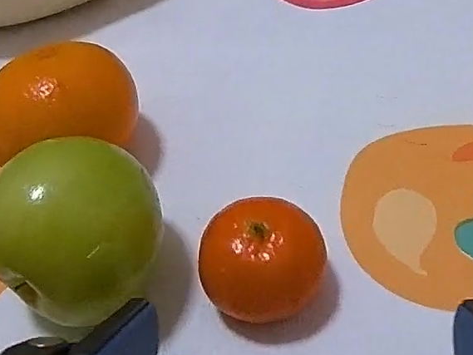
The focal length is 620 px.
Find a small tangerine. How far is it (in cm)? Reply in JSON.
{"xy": [261, 258], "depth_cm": 16.6}
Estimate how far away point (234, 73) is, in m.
0.262
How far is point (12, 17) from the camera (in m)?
0.275
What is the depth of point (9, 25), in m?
0.286
